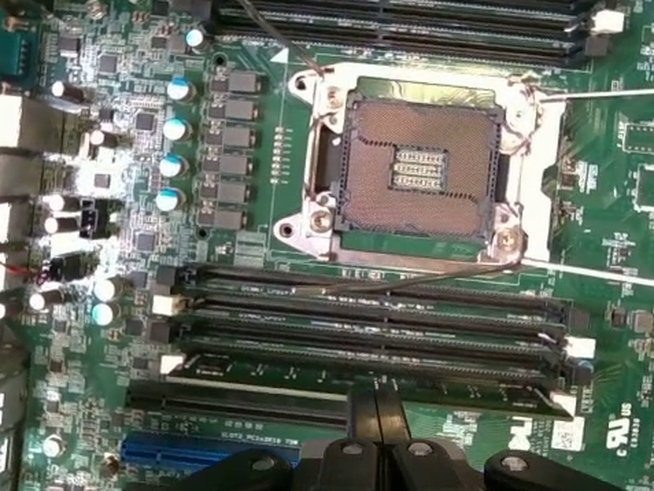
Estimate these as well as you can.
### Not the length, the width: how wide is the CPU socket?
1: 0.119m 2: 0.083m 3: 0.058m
3: 0.058m

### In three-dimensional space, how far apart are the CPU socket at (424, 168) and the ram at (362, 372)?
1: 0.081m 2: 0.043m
1: 0.081m

